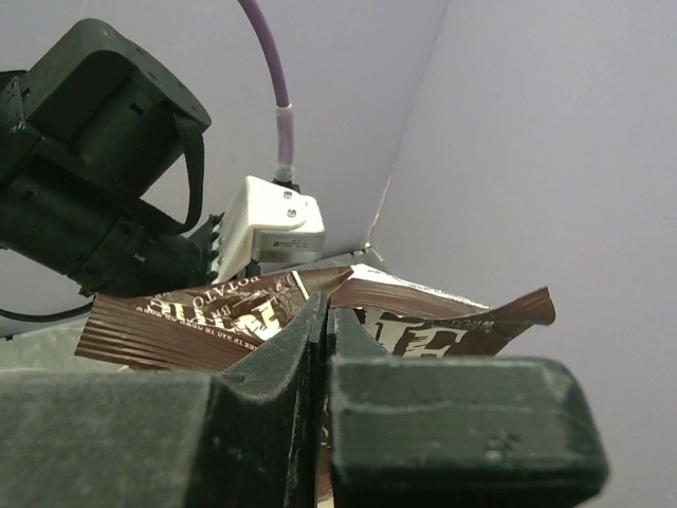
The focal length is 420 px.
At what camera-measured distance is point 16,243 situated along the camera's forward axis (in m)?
0.204

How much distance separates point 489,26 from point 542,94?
126 mm

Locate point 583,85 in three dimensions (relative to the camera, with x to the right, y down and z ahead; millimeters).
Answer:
(270, -189, 469)

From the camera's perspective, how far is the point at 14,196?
0.191 meters

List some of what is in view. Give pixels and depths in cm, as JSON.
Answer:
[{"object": "brown snack packet", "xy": [181, 323], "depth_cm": 14.3}]

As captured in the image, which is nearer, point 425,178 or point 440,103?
point 440,103

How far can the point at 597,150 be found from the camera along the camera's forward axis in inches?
18.53

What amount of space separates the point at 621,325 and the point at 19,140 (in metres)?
0.577

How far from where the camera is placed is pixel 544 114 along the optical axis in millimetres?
516

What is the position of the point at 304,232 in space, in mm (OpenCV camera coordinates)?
(-25, -11, 242)

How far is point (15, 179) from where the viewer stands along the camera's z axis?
18.9 cm

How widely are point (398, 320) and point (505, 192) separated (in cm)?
49.4

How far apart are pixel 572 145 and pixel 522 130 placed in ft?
0.242

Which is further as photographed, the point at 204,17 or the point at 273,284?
the point at 204,17

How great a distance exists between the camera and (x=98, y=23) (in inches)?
7.48

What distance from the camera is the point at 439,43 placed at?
635 millimetres

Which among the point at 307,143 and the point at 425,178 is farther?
the point at 425,178

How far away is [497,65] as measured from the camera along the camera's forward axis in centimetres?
55.7
